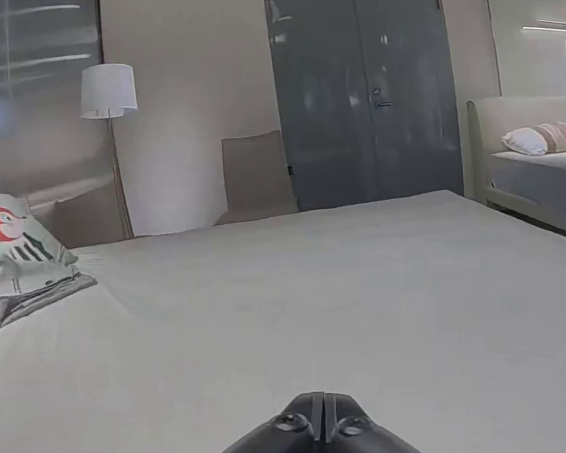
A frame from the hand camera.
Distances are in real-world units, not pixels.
The estimated distance from pixel [68, 361] to pixel [502, 31] is 352 cm.
Between pixel [308, 215] and pixel [233, 113], the lens is nearest to pixel [308, 215].
Pixel [502, 31] sits 258 cm from the camera.
Pixel [313, 77] lies at roughly 277 cm from the camera.
Pixel [472, 134] and pixel [308, 215] are 210 cm apart.
The camera is separated from pixel [68, 361] by 56 cm.
Pixel [472, 134] has a depth from the camera of 274 cm.
The camera sees pixel [451, 284] at a depth of 61 cm.
